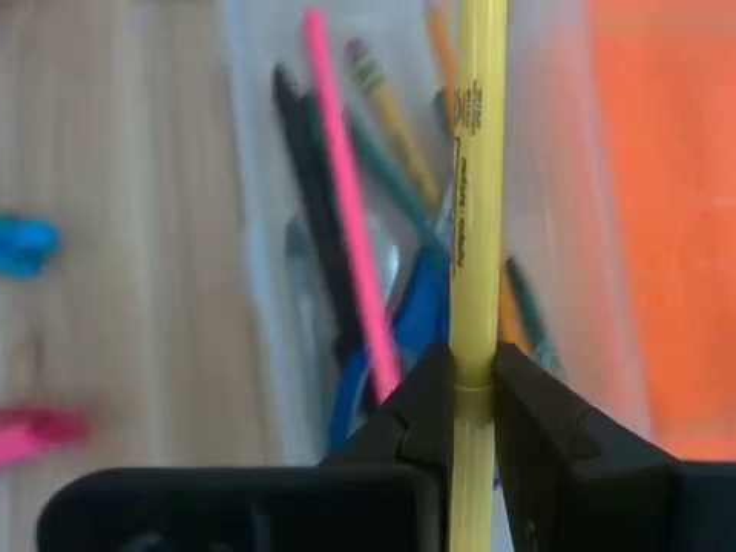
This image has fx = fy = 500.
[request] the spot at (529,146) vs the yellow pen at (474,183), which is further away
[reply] spot at (529,146)
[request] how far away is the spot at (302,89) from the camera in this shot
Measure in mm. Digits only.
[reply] 197
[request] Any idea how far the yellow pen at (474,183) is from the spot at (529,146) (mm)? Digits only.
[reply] 133
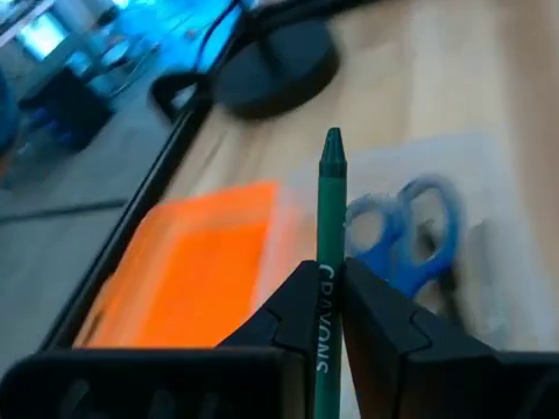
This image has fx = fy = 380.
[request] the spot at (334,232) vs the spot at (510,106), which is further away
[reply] spot at (510,106)
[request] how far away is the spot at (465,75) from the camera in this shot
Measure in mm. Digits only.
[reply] 313
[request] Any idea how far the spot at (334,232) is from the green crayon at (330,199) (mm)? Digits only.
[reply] 9
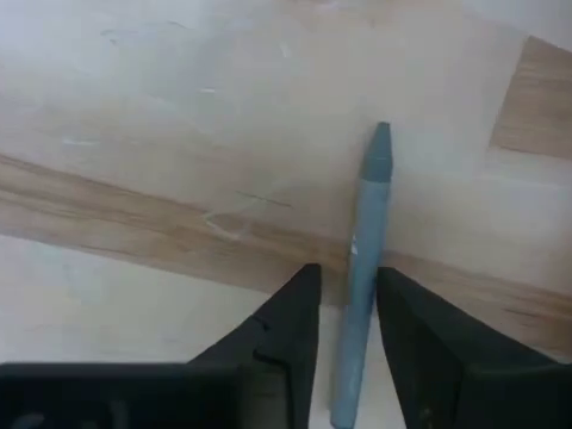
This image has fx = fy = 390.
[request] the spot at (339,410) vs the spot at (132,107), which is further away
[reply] spot at (339,410)
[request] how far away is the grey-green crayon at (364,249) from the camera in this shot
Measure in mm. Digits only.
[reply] 99
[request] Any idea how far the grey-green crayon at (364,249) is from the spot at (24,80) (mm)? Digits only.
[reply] 85
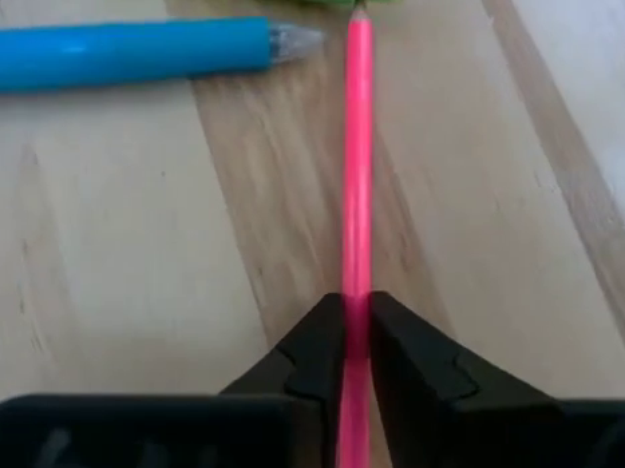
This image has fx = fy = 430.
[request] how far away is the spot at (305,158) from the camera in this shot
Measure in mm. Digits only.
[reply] 112
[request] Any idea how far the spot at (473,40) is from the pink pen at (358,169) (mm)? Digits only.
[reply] 51
